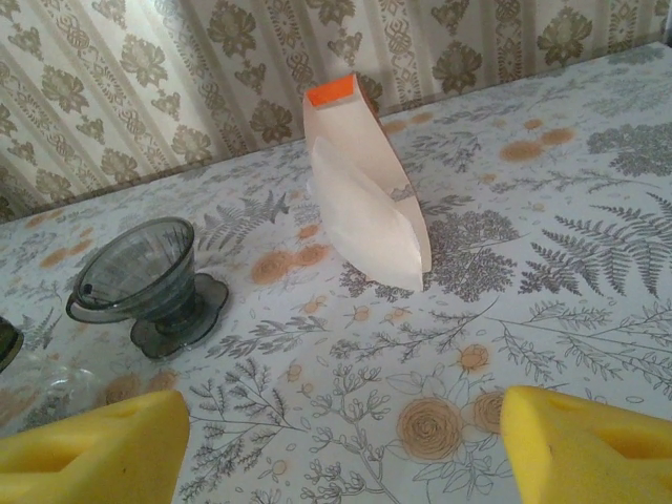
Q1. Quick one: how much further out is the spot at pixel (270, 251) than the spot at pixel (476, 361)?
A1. roughly 15.7 centimetres

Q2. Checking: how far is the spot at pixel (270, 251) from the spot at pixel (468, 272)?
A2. roughly 20.2 centimetres

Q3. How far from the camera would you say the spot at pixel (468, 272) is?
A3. roughly 32.8 centimetres

